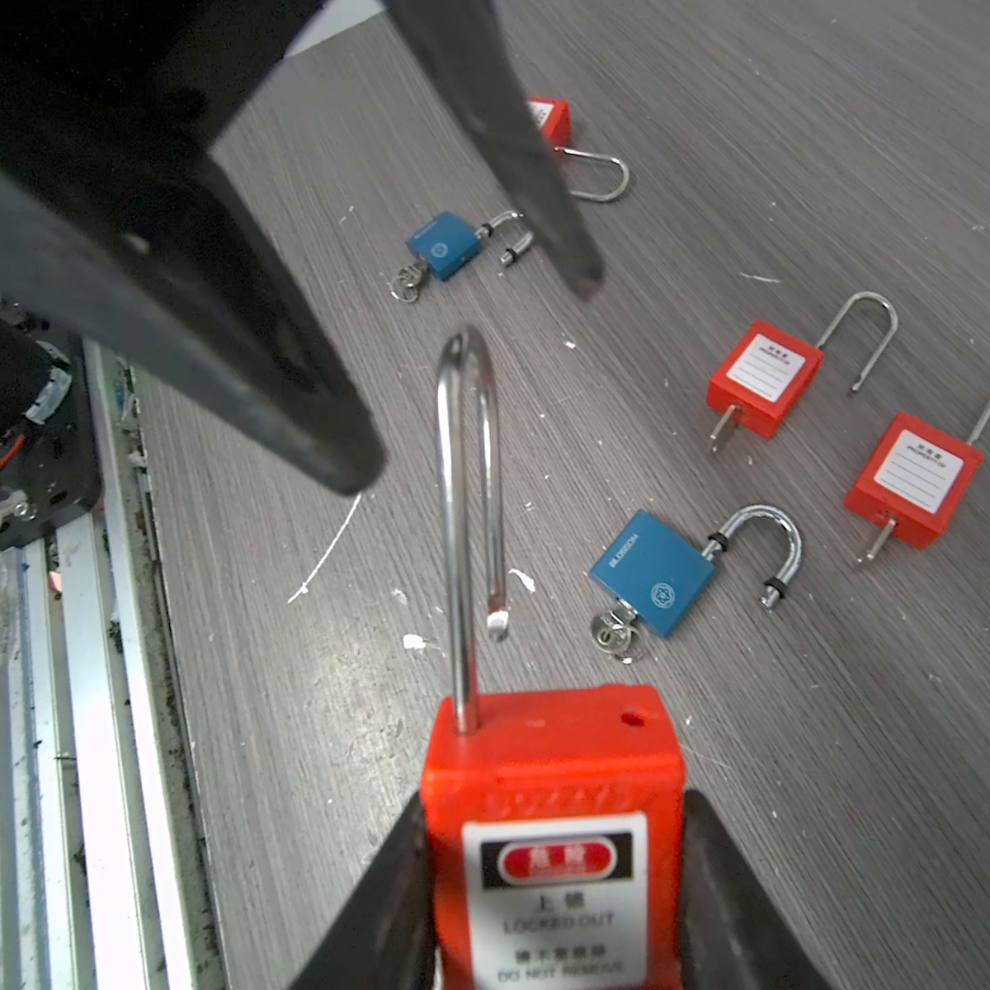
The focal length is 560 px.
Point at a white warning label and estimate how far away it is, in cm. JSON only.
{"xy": [557, 874], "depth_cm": 8.2}
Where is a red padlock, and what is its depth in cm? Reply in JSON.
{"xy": [766, 373], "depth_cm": 27.7}
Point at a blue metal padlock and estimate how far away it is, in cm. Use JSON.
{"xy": [651, 568], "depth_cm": 25.2}
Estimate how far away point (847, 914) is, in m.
0.207
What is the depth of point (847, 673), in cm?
23.8
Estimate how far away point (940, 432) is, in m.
0.274
